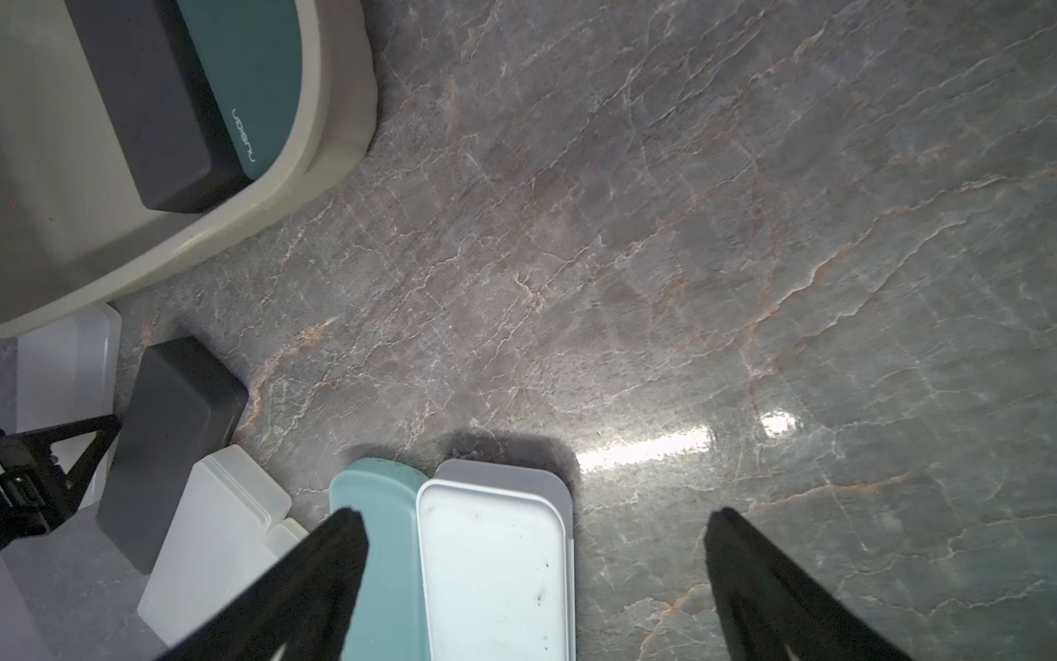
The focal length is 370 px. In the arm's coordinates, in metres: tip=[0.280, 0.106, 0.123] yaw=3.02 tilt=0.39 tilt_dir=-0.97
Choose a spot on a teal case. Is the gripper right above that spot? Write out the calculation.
Teal case: at (244, 33)
Going straight down, the gripper lands at: (586, 385)
Offset right in the picture ≈ -0.170 m
Offset up in the picture ≈ 0.167 m
Picture right, in the arm's axes = (cos(yaw), sin(yaw)) = (cos(3.02), sin(3.02)) = (-0.993, 0.121)
Picture up, in the arm's axes = (-sin(yaw), cos(yaw)) = (-0.121, -0.993)
Move = offset right × picture right + offset up × picture up = -0.170 × (-0.993, 0.121) + 0.167 × (-0.121, -0.993) = (0.149, -0.186) m
Target = tip + move = (0.280, 0.106) + (0.149, -0.186) = (0.429, -0.080) m
Length of the move = √(0.149² + (-0.186)²) = 0.238 m
Lined up (within 0.02 m)? 0.238 ≥ 0.02, so no
